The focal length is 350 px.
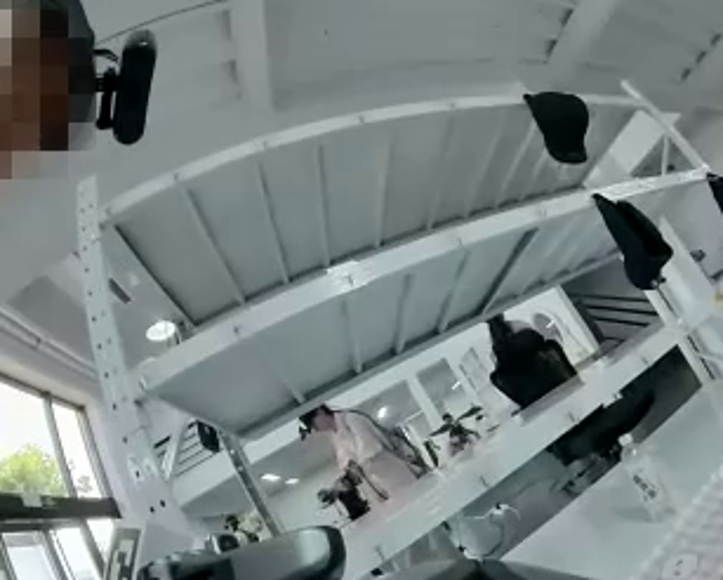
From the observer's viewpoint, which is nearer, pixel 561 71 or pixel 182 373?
pixel 182 373

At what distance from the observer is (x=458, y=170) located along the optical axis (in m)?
1.259

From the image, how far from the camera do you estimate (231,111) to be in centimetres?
176.4

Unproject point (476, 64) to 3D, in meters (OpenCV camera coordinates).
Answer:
(0.593, -1.403, 2.055)

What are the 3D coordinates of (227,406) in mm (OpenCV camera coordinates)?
(-353, 277, 906)

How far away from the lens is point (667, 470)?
0.651m

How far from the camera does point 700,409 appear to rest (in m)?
0.911

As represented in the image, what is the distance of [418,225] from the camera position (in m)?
1.446

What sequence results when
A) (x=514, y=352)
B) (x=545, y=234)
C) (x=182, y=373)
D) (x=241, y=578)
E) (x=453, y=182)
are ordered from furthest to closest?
(x=514, y=352)
(x=453, y=182)
(x=545, y=234)
(x=182, y=373)
(x=241, y=578)

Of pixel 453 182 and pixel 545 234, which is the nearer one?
pixel 545 234

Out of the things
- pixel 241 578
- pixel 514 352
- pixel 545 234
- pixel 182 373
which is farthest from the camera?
pixel 514 352

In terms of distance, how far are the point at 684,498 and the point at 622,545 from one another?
18.7cm

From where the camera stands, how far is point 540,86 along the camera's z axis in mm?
2176

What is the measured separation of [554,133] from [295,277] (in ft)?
3.173

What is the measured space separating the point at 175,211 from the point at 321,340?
47.2 centimetres

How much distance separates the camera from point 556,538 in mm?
724

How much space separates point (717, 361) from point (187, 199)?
2.129 metres

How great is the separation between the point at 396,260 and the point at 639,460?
672mm

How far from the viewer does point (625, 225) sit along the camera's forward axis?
72.7cm

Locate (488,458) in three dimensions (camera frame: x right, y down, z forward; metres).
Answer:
(0.195, 0.267, 0.501)

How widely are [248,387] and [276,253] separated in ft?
1.546

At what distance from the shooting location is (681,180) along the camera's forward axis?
3.099 ft

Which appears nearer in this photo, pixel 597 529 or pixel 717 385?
pixel 597 529
